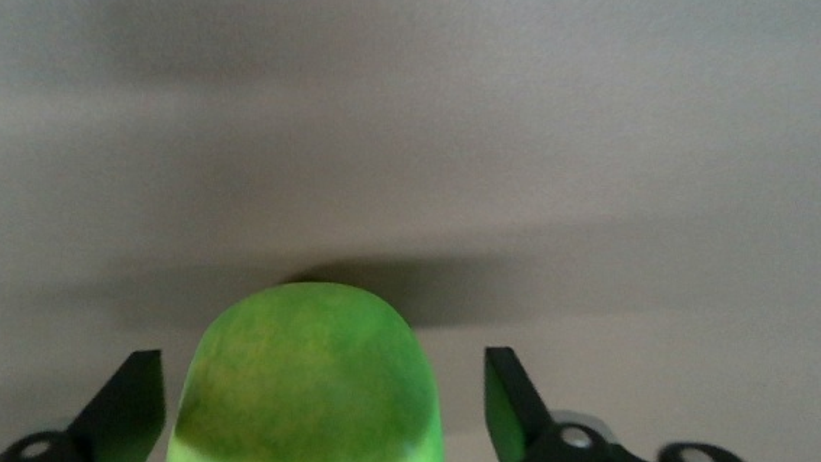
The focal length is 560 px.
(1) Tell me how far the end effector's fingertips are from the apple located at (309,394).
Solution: 1.2 inches
